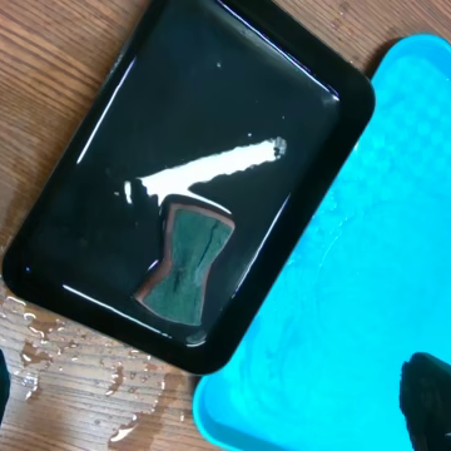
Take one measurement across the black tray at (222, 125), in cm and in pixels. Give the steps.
True size ≈ 19.0 cm
Opposite edges: (87, 115), (297, 237)
Apparent size = √((297 - 87)² + (237 - 115)²) = 243 px
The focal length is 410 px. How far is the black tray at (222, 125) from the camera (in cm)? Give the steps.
Distance = focal length × true size / apparent size = 410 × 19.0 / 243 = 32.1 cm
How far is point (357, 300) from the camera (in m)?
0.39
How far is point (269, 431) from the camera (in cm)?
38.8
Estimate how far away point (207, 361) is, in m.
0.33
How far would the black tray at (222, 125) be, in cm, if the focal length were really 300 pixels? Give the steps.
Distance = focal length × true size / apparent size = 300 × 19.0 / 243 = 23.5 cm
